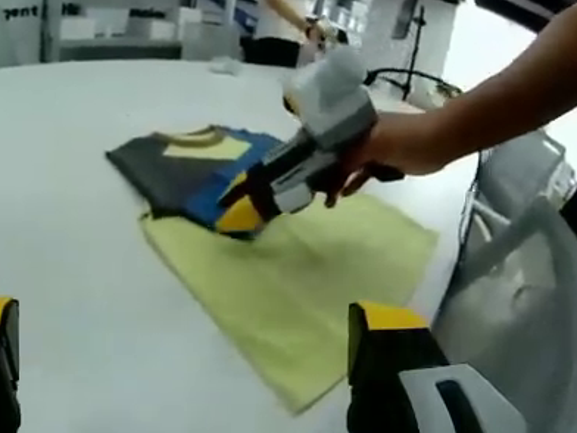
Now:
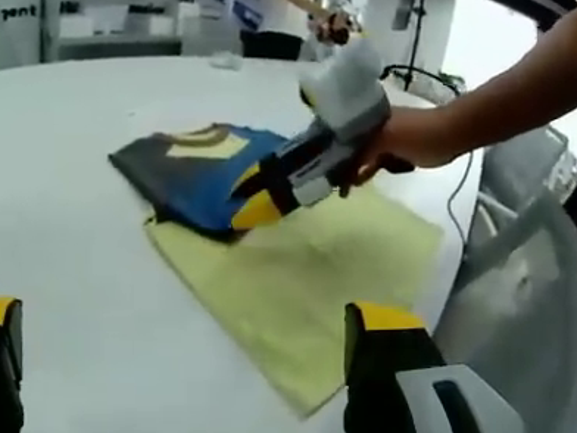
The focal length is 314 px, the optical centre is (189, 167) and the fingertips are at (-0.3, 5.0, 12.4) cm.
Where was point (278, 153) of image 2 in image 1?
[265, 160]
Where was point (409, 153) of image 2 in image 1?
[398, 160]
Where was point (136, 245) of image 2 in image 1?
[131, 242]
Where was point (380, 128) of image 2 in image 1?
[366, 134]
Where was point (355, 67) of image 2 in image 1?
[338, 73]
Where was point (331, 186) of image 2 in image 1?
[314, 193]
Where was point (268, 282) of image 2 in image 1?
[261, 281]
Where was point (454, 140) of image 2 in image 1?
[443, 146]
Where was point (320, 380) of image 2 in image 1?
[312, 378]
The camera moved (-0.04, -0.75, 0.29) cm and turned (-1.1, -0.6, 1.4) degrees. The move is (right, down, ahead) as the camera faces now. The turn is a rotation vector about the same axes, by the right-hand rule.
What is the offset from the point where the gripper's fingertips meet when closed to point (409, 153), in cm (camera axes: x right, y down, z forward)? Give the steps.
Match in image 1: (398, 160)
Lens distortion: too large to triangulate
Depth by eye ≈ 23.2 cm
Right of the camera ≈ 19.9 cm
Down from the camera ≈ -1.2 cm
Offset = (right, down, depth) - fingertips = (19.9, -1.2, 23.2) - (-0.3, 5.0, 12.4) = (20.2, -6.2, 10.8) cm
Is that point where the fingertips would close? no
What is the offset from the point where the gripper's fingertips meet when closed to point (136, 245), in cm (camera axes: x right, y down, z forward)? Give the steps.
Match in image 1: (131, 242)
Lens distortion: small
Without the rotation = (131, 242) rotated by (1.1, 0.6, -1.4) degrees = (136, 237)
Parallax in y = 237 - 245 = -8 px, too small to triangulate
Depth by eye ≈ 29.6 cm
Right of the camera ≈ -5.2 cm
Down from the camera ≈ 7.6 cm
Offset = (right, down, depth) - fingertips = (-5.2, 7.6, 29.6) - (-0.3, 5.0, 12.4) = (-4.9, 2.6, 17.2) cm
Is that point where the fingertips would close? no
